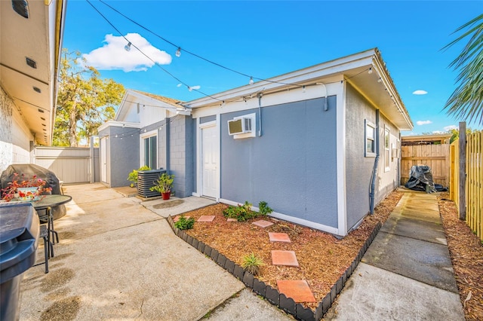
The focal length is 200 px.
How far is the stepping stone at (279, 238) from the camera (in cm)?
331.2
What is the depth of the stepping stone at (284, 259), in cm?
263.3
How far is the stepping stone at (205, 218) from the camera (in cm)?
423.8
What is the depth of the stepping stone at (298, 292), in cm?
200.4
